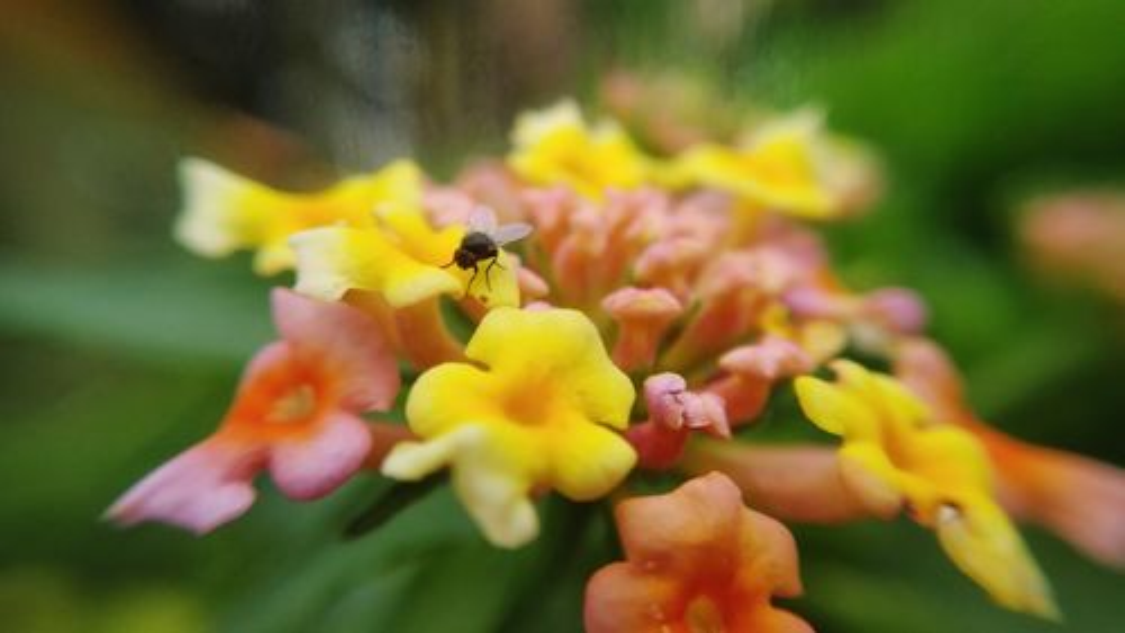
(1) what is distance of the fly on flower near x=484, y=244 to the camera
Use centimeters. Answer in a sentence.
Solution: The camera's distance to the fly on flower near x=484, y=244 comes out to 6.1 centimeters.
(2) At what distance from the camera does the yellow flower near x=925, y=478 appear in centimeters? Answer in a sentence.
Solution: The range from the camera to the yellow flower near x=925, y=478 is 6.2 centimeters.
(3) is the spot at pixel x=516, y=359 more distant from the lens than the spot at pixel x=82, y=311
Yes or no?
Solution: no
(4) Estimate depth: the spot at pixel x=606, y=228. Use centimeters. Answer in a sentence.
Solution: From where the picture was taken, the spot at pixel x=606, y=228 is about 6.6 centimeters away.
(5) What's the distance from my viewpoint to the pink flower near x=280, y=422 in centimeters? Answer in a sentence.
Solution: The camera is separated from the pink flower near x=280, y=422 by 6.3 centimeters.
(6) How far off is the yellow flower near x=925, y=478 from the fly on flower near x=484, y=244 in centimeters? Answer in a sentence.
Solution: Taking depth into account, the fly on flower near x=484, y=244 and the yellow flower near x=925, y=478 are 1.5 centimeters apart.
